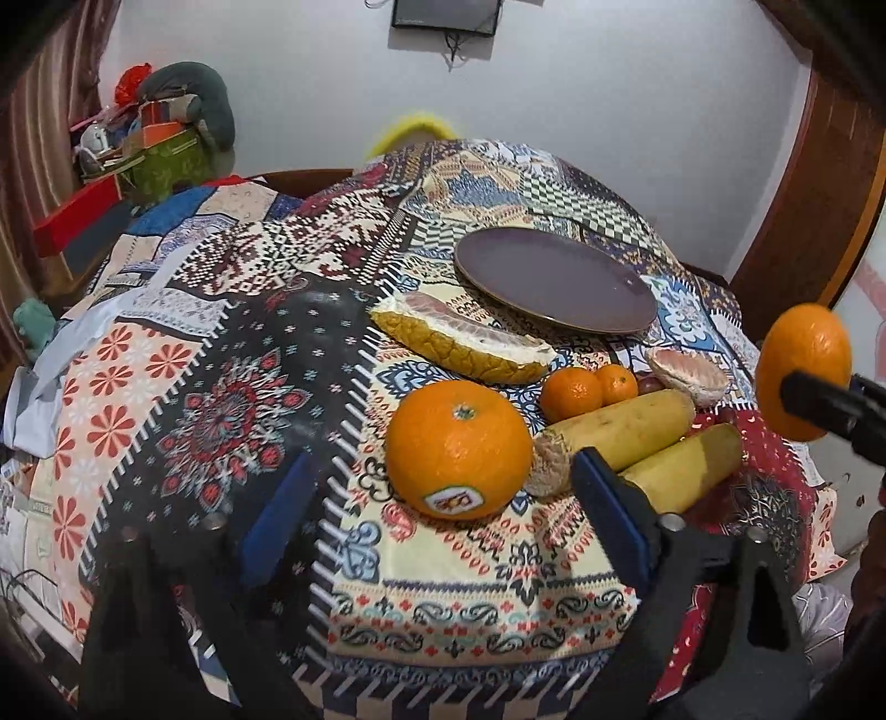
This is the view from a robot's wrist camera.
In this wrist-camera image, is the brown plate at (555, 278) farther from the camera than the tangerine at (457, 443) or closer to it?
Farther.
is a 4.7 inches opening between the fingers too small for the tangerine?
No.
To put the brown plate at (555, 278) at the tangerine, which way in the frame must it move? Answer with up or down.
Down.
